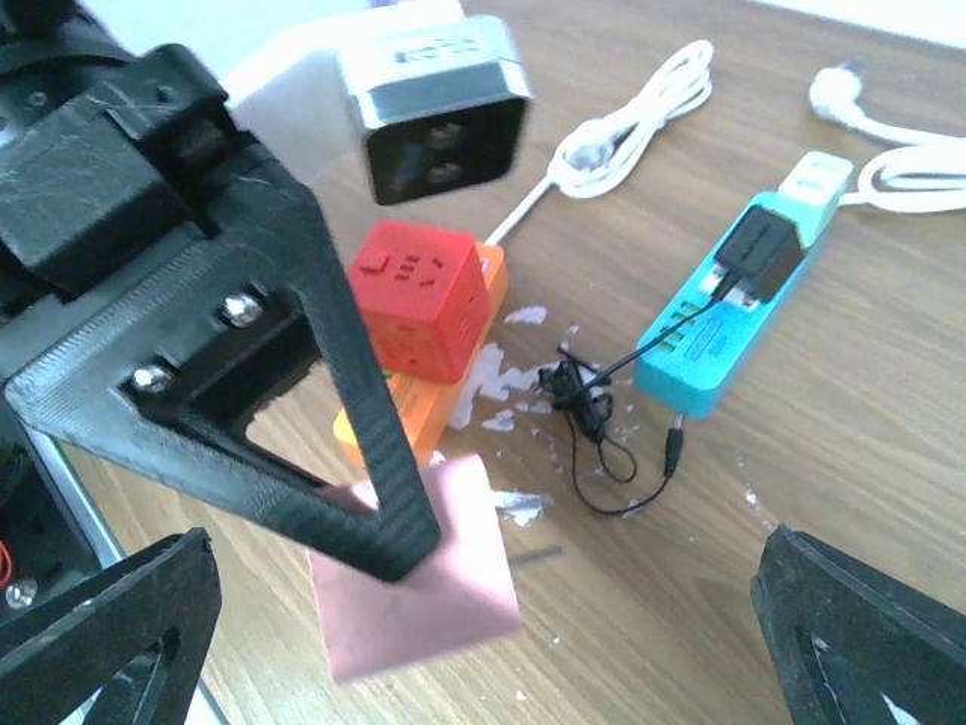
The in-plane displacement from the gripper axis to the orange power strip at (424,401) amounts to 3.4 centimeters to the left and 9.0 centimeters down.
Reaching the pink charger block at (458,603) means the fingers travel 0.6 centimeters to the left, 2.8 centimeters down and 1.8 centimeters forward.
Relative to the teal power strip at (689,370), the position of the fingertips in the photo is lower.
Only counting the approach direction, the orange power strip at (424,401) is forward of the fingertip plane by 21.2 centimeters.
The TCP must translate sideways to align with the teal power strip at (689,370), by 10.7 centimeters to the right.
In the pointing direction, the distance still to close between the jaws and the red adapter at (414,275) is 21.3 centimeters.
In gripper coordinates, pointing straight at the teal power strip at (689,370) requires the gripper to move down.
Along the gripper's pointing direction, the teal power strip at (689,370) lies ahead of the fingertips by 20.7 centimeters.
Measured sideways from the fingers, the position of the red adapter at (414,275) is 3.6 centimeters to the left.
